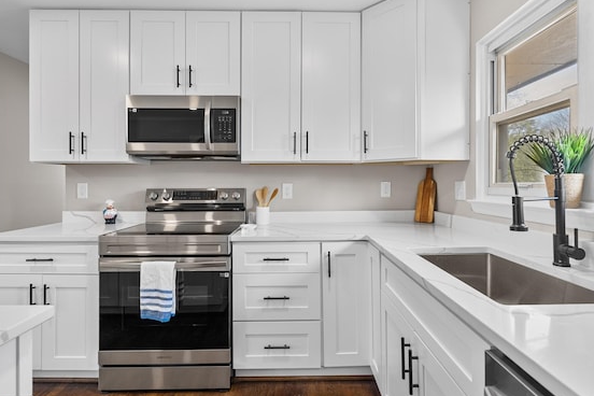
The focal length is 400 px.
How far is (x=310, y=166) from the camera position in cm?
296

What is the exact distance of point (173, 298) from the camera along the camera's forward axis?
2186 millimetres

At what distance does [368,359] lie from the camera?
2.31 m

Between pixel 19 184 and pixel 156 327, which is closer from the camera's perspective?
pixel 156 327

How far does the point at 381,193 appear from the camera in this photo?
9.77 ft

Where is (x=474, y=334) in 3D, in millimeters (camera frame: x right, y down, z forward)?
(410, 315, 918)

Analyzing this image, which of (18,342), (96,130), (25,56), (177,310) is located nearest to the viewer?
(18,342)

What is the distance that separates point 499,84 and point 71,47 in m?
2.68

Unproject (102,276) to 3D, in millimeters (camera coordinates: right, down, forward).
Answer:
(-1091, 437, 2249)

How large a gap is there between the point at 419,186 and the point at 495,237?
38.3 inches

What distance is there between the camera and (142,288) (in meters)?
2.18

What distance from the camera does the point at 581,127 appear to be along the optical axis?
1473mm

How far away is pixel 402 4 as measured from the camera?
2.41m

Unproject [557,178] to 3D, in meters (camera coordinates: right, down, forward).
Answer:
(0.86, -0.07, 1.30)

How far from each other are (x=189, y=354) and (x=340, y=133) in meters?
1.63

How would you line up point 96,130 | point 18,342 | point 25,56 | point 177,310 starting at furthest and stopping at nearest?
point 25,56, point 96,130, point 177,310, point 18,342

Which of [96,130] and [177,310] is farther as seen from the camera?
[96,130]

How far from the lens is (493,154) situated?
2.22 m

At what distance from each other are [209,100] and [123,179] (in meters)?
0.95

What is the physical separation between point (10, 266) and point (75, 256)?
1.26 ft

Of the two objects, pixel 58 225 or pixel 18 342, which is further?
pixel 58 225

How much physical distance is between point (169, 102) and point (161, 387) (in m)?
1.72

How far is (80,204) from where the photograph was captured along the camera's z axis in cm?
297
